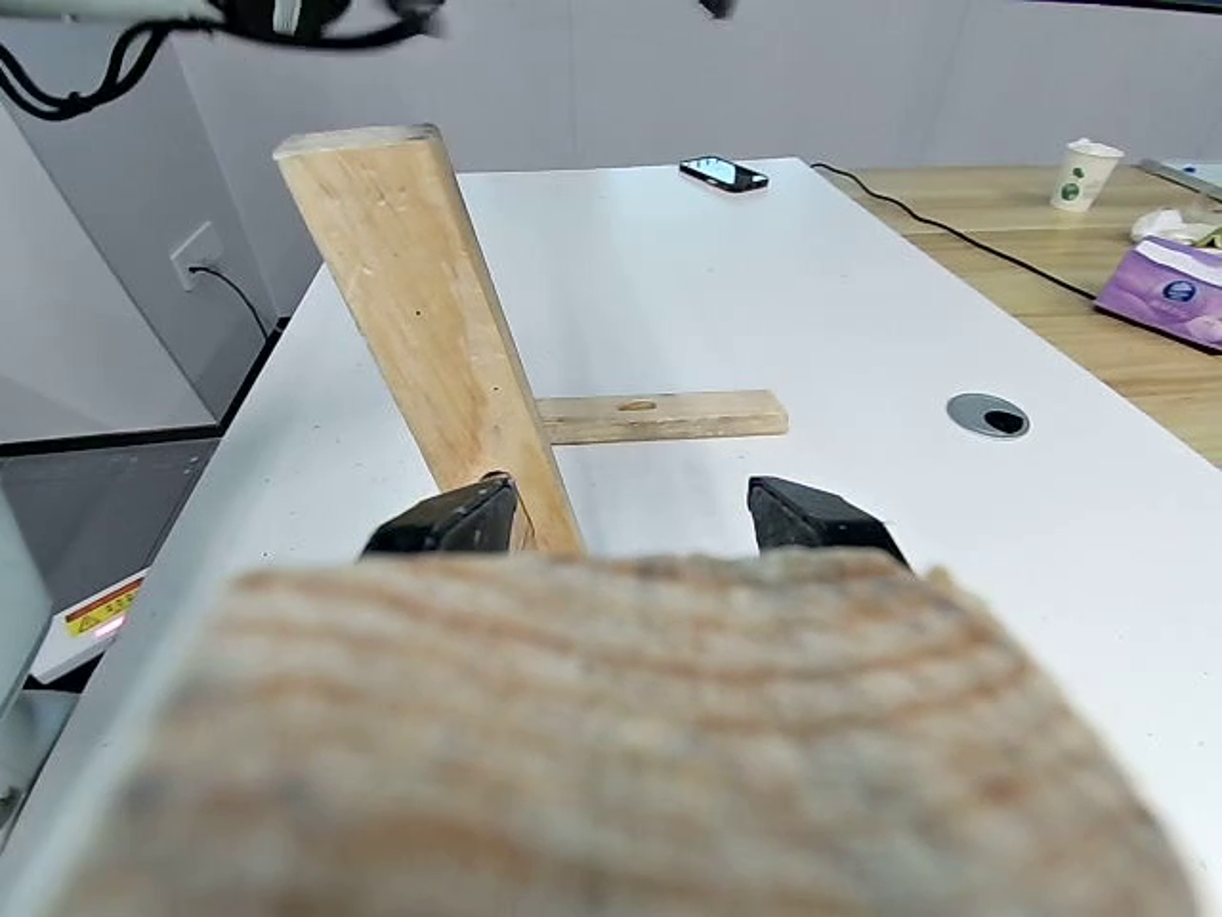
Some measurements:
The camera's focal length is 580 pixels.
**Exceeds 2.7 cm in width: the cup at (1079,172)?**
Yes

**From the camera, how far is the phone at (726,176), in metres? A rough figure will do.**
0.92 m

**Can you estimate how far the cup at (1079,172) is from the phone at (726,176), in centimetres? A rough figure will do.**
53 cm

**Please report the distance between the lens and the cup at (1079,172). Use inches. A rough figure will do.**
35 in

